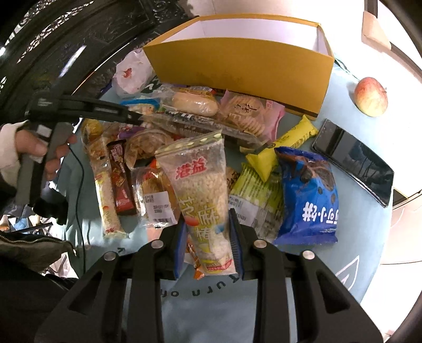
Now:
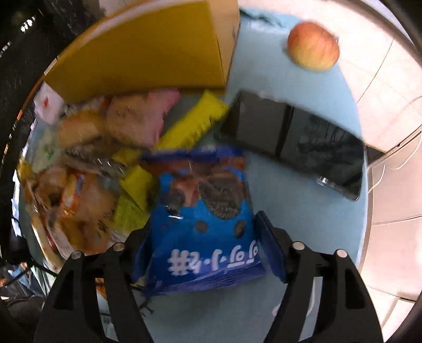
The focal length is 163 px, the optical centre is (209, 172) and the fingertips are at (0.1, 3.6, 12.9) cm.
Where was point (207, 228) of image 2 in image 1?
[322, 192]
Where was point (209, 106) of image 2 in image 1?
[307, 126]
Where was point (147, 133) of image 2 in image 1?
[268, 130]
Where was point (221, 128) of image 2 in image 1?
[315, 142]
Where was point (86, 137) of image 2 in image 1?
[207, 111]
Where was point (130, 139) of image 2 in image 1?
[253, 129]
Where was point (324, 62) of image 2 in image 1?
[377, 110]
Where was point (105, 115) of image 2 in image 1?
[220, 102]
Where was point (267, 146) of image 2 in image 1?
[338, 158]
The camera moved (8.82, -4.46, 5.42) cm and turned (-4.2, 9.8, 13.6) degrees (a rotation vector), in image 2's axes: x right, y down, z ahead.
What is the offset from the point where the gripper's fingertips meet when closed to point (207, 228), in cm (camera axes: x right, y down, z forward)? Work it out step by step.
In image 1: (322, 192)
Lens distortion: too large to triangulate
Depth by eye ≈ 9.2 cm
Right of the camera ≈ -0.1 cm
Down from the camera ≈ 3.3 cm
From the fingertips = (right, down, depth) − fingertips = (-0.1, 3.3, 9.2) − (0.1, 3.6, 12.9) = (-0.2, -0.3, -3.7) cm
Between the fingers? maybe
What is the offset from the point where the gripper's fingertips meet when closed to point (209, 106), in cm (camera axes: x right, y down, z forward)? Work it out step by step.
In image 1: (307, 126)
Lens distortion: too large to triangulate
Depth by eye ≈ 15.6 cm
Right of the camera ≈ -0.1 cm
Down from the camera ≈ -6.7 cm
From the fingertips = (right, down, depth) − fingertips = (-0.1, -6.7, 15.6) − (0.1, 3.6, 12.9) = (-0.2, -10.3, 2.7) cm
Between the fingers? no
